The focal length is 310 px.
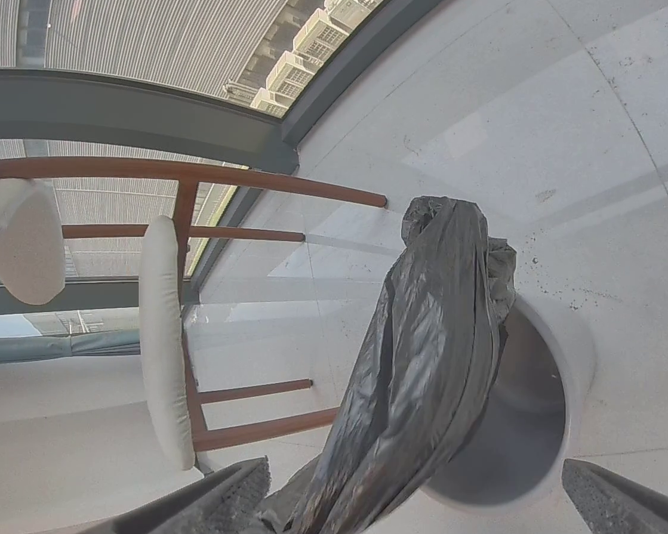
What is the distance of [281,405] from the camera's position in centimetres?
106.0

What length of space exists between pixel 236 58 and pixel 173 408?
33.27 inches

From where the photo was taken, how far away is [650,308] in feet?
0.832

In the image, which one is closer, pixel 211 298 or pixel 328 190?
pixel 328 190

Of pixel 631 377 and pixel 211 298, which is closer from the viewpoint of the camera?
pixel 631 377

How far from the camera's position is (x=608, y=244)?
30.8 cm

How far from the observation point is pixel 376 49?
69.7cm

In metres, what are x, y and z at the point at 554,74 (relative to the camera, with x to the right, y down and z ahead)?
(0.325, -0.327, 0.377)

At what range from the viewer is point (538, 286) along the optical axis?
38.8cm

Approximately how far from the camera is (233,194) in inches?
53.03

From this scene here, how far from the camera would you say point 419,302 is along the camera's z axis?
99 mm

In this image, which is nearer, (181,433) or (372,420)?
(372,420)

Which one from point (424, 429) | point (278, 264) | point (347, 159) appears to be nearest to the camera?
point (424, 429)

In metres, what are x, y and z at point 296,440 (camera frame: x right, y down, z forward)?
(-0.152, 0.587, 0.986)

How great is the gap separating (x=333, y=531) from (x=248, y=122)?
104.0cm

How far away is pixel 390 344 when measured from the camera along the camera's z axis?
0.101m

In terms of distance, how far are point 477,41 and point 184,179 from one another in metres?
0.570

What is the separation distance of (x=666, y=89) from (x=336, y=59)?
29.60 inches

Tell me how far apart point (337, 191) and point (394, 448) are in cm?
54.0

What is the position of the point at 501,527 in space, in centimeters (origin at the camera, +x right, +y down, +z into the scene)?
(27.6, 46.6, 37.6)

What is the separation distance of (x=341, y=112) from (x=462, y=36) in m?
0.385

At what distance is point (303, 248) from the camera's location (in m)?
0.946

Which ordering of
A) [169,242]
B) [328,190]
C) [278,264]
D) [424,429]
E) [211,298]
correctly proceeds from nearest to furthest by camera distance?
[424,429], [169,242], [328,190], [278,264], [211,298]
